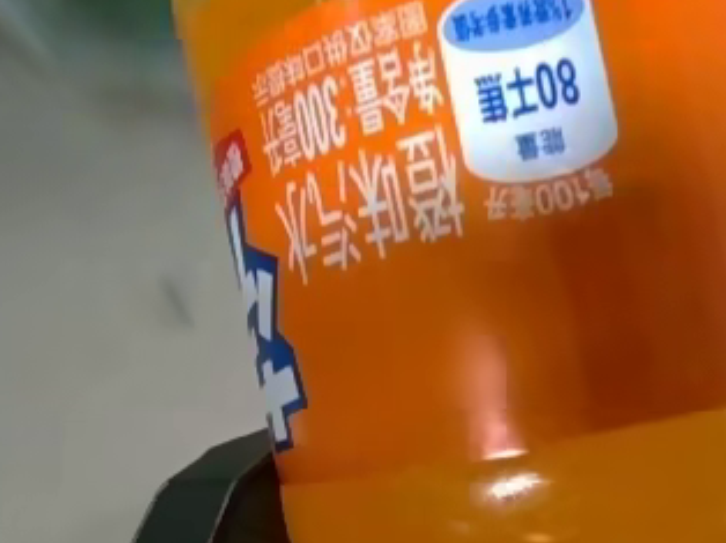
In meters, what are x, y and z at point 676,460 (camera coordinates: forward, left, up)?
(0.063, -0.023, -0.014)

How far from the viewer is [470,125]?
0.067m

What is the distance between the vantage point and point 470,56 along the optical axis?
6.7 centimetres

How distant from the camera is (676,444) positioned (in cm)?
6.4

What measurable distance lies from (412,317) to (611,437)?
0.67 inches

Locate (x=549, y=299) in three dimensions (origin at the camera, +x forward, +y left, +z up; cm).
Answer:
(6.5, -1.3, -0.2)

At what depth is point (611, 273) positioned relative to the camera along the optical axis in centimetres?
6.4

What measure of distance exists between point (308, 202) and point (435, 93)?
13mm

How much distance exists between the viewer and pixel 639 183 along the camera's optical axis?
0.065 meters

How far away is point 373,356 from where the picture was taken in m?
0.070

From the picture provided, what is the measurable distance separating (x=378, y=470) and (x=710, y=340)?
2.7cm

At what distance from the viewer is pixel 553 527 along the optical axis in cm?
6.4

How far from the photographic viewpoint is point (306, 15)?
0.242ft

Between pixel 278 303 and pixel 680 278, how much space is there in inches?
1.25

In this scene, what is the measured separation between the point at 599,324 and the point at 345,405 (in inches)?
0.81

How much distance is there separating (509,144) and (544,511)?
2.7 centimetres

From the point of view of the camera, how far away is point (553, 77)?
0.066 metres

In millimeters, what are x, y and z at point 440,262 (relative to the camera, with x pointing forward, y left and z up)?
(67, -6, 1)
